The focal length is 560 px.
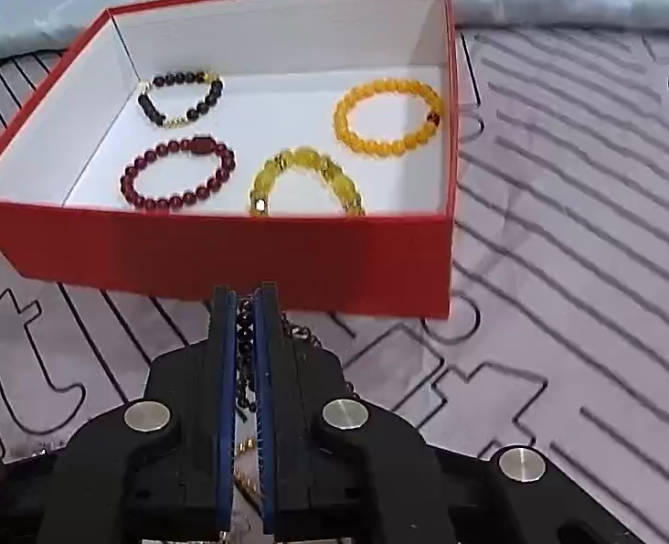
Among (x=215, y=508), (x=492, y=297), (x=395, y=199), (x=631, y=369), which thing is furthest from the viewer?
(x=395, y=199)

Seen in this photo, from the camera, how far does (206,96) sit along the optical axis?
13.65 inches

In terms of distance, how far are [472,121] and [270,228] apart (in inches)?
6.21

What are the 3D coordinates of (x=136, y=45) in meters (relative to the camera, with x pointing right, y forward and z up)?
(-0.137, 0.355, 0.156)

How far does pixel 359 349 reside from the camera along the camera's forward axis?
0.23m

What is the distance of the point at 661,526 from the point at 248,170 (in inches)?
10.56

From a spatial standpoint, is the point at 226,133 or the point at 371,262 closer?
the point at 371,262

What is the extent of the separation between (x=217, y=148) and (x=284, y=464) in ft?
0.87

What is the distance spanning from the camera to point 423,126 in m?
0.30

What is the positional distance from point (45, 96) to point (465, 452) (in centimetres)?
28.7

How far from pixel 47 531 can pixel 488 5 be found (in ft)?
1.21

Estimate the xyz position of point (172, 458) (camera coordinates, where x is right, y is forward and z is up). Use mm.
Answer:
(-22, 77, -28)

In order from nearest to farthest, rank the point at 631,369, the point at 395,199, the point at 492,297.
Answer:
the point at 631,369
the point at 492,297
the point at 395,199

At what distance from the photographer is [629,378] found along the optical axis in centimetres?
20.5

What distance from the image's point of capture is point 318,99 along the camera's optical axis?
1.096 ft

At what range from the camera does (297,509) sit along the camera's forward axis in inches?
2.79

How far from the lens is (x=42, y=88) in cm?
28.7

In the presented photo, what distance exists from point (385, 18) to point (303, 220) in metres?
0.18

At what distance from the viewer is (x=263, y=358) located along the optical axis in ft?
0.33

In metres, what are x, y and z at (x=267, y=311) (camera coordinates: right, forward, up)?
(-0.013, 0.115, -0.008)

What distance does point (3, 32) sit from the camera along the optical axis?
0.41 meters

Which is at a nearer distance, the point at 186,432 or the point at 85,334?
the point at 186,432
